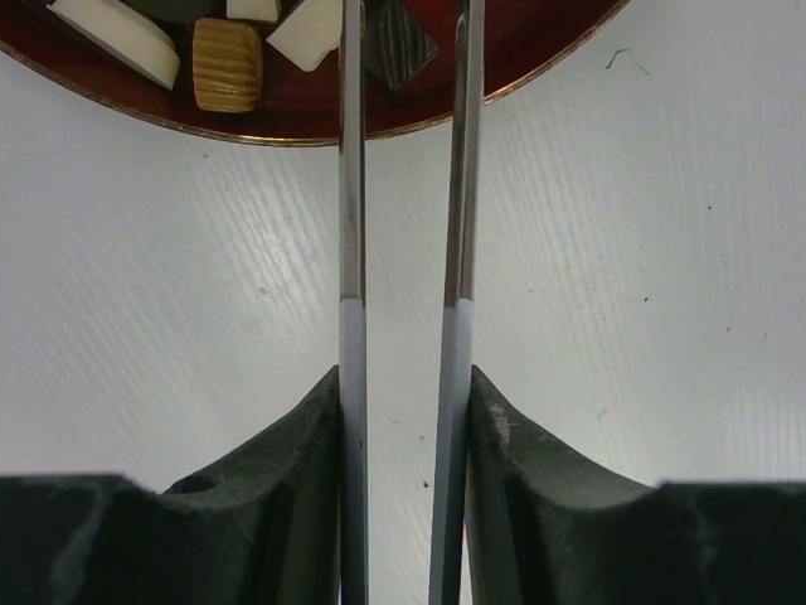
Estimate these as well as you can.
### Suppose a sound pulse were emitted from the camera. Which would it hit later, the tweezers at 454,383 or the chocolate at 398,40? Format: JSON
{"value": "the chocolate"}

### Would a stick that only spans the distance from the camera to the tweezers at 454,383 be long enough to touch the chocolate at 398,40 from the camera? Format: JSON
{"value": "no"}

